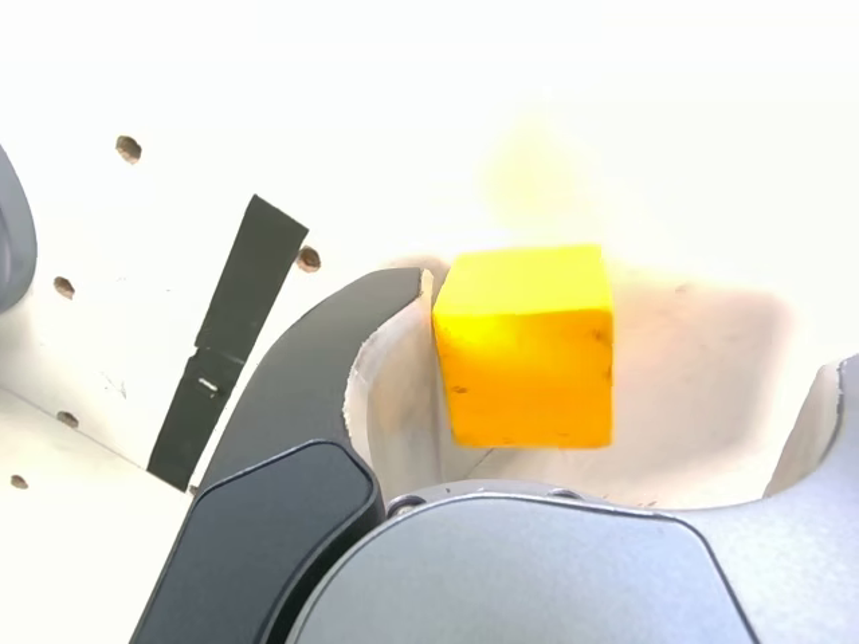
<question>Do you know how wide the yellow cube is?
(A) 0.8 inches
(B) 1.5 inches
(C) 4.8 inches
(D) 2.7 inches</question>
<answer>B</answer>
